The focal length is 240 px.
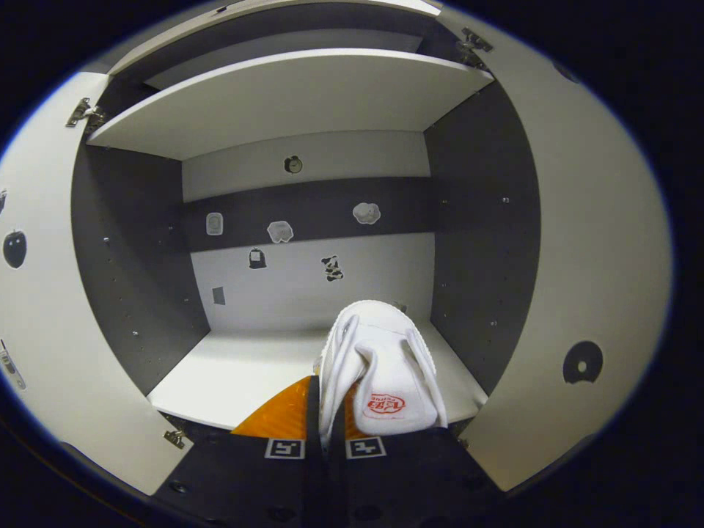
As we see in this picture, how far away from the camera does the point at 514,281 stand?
0.21m

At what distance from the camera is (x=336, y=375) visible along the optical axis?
4.74 inches

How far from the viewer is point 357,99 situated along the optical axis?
9.88 inches

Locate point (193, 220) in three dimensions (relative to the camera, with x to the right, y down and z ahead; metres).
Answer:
(-0.320, -0.106, 0.396)

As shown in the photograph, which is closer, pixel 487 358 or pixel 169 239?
pixel 487 358

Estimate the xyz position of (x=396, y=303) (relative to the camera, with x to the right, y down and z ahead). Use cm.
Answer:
(9.2, 9.0, 47.1)

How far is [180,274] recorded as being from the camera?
0.37 metres

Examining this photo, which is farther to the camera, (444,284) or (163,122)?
(444,284)

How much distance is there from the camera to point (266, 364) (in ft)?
1.13

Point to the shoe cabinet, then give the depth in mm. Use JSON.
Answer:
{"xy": [306, 95], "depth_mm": 227}

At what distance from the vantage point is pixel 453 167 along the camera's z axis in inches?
12.20

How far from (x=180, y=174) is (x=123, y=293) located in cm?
30.6

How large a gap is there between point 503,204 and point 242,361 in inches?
18.51

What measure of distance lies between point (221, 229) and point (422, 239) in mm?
394

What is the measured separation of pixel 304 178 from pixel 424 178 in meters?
0.23

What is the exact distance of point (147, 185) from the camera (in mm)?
264

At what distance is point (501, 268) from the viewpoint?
0.23m

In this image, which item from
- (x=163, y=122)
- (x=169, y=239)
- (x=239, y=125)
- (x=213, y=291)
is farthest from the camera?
(x=213, y=291)
